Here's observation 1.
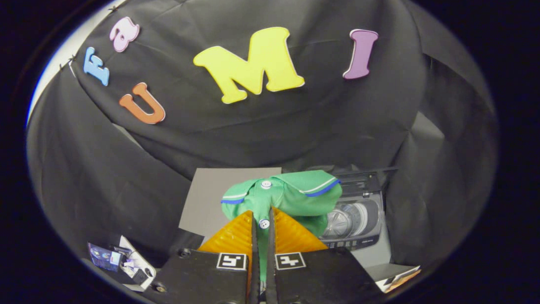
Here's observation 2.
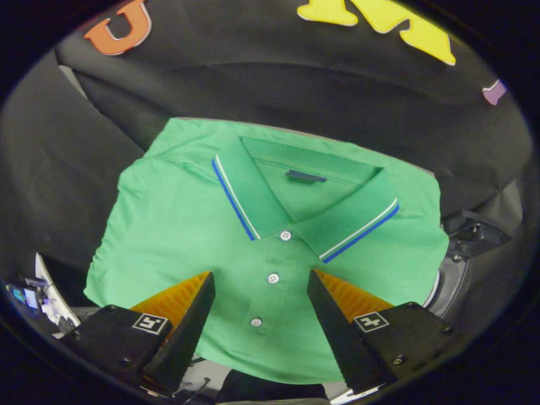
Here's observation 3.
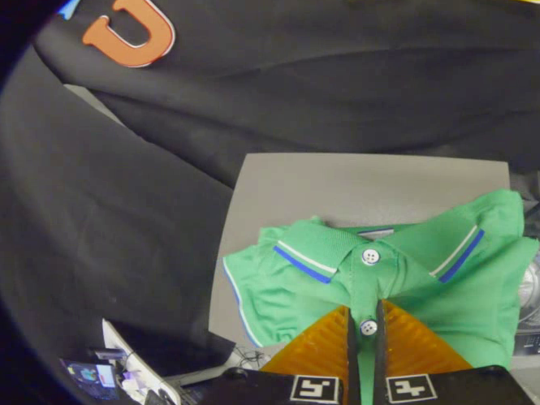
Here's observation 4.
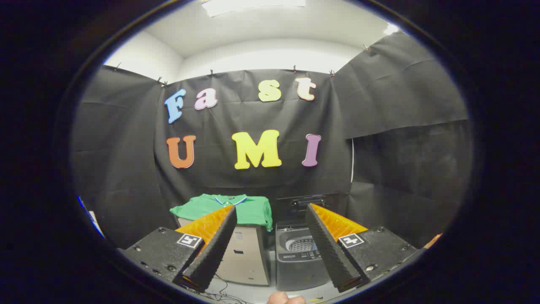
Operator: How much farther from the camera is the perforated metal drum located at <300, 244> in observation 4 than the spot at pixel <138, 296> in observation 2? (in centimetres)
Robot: 48.7 cm
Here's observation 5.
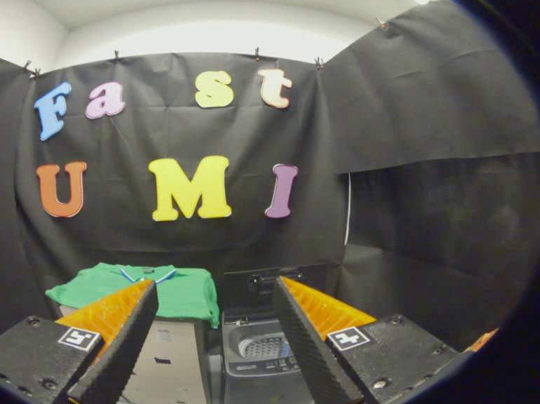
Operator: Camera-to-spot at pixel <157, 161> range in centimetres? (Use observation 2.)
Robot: approx. 21.4 cm
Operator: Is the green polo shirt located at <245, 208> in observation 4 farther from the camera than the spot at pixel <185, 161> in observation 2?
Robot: yes
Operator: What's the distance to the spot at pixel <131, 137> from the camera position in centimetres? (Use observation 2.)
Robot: approx. 66.2 cm
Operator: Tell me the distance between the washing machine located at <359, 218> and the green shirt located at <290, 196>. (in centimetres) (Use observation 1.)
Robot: approx. 62.7 cm
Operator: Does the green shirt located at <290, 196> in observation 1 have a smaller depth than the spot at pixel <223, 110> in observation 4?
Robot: yes
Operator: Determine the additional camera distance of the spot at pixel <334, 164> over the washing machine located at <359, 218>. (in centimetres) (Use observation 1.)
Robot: approx. 68.1 cm
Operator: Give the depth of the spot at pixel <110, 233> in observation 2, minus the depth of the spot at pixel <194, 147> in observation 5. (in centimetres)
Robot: -80.1 cm
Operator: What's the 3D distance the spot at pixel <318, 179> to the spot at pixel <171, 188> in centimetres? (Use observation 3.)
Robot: approx. 72.3 cm
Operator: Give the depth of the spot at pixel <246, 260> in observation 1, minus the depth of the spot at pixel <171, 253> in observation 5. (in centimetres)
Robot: -90.0 cm
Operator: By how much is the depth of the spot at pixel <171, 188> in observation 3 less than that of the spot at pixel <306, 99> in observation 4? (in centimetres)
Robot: 16.5 cm
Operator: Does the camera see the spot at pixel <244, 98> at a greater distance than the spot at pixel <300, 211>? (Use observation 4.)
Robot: yes
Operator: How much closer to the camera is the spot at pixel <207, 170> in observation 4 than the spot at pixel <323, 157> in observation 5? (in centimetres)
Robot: 18.0 cm
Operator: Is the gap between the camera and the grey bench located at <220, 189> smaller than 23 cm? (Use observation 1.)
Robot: no
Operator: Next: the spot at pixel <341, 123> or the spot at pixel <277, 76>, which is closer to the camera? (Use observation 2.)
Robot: the spot at pixel <277, 76>
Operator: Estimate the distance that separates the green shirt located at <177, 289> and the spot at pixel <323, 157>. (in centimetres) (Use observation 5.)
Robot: approx. 100.1 cm
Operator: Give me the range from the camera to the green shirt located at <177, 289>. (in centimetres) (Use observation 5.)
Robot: approx. 48.1 cm
